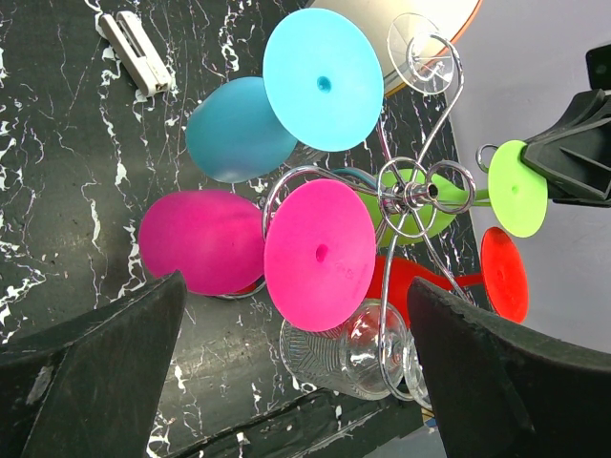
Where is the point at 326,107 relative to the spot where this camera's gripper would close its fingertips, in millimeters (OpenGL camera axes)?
(17, 86, -52)

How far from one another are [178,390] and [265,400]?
0.410 ft

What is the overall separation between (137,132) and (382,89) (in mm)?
366

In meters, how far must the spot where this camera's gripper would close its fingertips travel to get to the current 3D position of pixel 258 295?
0.395

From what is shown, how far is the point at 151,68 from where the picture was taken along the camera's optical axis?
46.8cm

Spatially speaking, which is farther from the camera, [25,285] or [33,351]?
[25,285]

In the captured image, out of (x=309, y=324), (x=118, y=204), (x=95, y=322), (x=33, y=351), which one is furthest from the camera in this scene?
(x=118, y=204)

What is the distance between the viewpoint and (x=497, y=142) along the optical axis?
82.8 centimetres

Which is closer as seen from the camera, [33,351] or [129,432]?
[33,351]

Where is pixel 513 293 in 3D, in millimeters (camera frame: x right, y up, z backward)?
(165, -47, -285)

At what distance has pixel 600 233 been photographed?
68.8 cm

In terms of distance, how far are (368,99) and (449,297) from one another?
0.135m

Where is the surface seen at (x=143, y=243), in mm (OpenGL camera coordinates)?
(-120, -9, -289)

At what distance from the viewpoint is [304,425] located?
1.786ft

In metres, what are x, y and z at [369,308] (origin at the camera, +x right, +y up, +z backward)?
(0.048, -0.052, -0.251)

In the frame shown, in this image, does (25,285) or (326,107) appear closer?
(326,107)

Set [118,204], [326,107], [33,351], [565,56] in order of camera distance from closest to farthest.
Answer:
[33,351], [326,107], [118,204], [565,56]

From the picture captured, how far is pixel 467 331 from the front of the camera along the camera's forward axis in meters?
0.094

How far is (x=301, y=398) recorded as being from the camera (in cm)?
55.0

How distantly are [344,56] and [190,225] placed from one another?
0.140 m

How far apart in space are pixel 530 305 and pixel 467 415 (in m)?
0.856

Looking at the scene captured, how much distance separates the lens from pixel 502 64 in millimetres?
803

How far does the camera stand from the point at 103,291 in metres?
0.427

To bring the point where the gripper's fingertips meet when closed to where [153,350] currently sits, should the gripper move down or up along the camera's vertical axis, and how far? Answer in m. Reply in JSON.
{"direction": "down", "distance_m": 0.019}

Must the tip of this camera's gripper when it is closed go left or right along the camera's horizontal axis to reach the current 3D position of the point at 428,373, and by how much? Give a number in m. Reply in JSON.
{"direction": "right", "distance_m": 0.045}

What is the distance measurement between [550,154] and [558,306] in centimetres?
61.5

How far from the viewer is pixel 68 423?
75 mm
